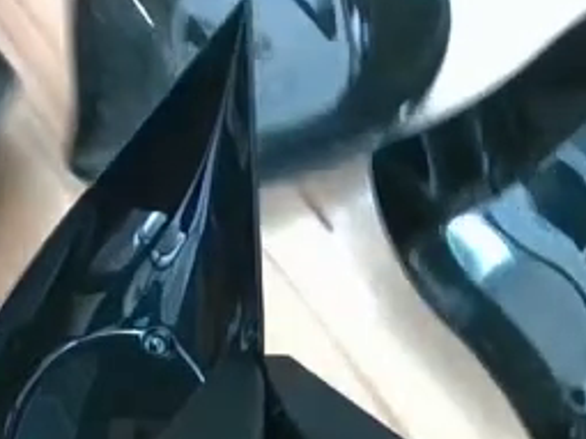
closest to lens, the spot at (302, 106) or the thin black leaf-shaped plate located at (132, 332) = the thin black leaf-shaped plate located at (132, 332)
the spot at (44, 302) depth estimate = 11.9 centimeters
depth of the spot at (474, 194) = 18.4 centimeters
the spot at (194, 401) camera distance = 8.6 centimeters
